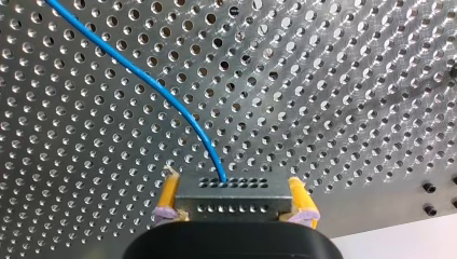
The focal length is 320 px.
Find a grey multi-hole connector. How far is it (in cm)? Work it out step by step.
Position in the image: (251, 199)
Edge pixels: (176, 197), (291, 197)
Size in pixels = 291 - 176 = 115 px
Real size: about 4.0 cm
Distance from the camera = focal length * real size / size in pixels = 320 * 4.0 / 115 = 11.1 cm
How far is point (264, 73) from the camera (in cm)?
28.9
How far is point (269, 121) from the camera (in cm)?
30.8
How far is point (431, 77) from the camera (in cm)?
28.7
